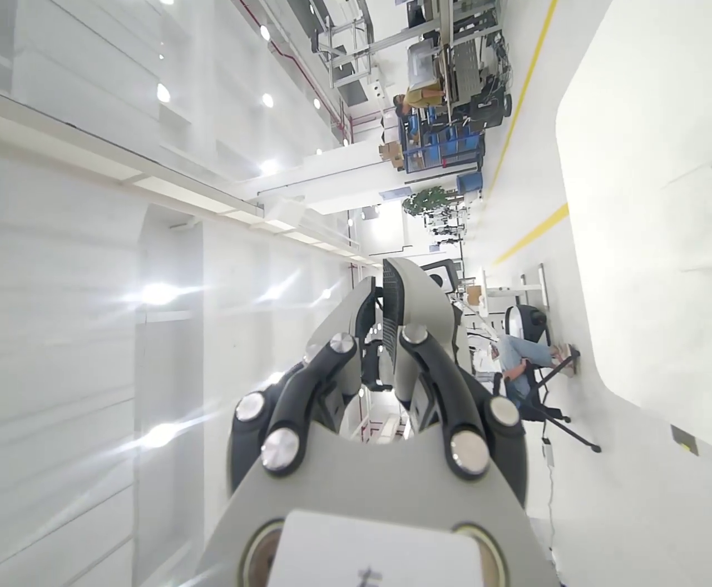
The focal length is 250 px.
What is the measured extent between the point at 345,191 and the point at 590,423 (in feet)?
18.146

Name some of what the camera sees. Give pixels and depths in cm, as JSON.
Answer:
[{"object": "green potted plant", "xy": [425, 202], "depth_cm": 597.6}]

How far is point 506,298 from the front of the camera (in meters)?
3.509

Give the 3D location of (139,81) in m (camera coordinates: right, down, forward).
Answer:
(-3.476, -2.830, 3.612)

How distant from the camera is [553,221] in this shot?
2.246 m

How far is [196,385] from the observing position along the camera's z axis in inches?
166.87

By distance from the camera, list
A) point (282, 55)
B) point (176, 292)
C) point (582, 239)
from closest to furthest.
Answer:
1. point (582, 239)
2. point (176, 292)
3. point (282, 55)

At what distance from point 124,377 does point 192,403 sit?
1.039 meters

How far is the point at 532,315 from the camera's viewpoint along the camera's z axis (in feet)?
8.826

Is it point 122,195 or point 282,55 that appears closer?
point 122,195

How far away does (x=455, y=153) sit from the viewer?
4.835 metres

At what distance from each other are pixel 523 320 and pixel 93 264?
5791 millimetres

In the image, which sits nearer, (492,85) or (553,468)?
(553,468)

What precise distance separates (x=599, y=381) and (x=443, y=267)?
221.9 cm

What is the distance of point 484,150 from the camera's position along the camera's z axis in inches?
189.69

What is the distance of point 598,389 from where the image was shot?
5.769 ft

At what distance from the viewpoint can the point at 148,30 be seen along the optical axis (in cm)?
363.9

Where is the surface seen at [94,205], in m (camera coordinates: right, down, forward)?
(-4.128, -1.013, 3.613)
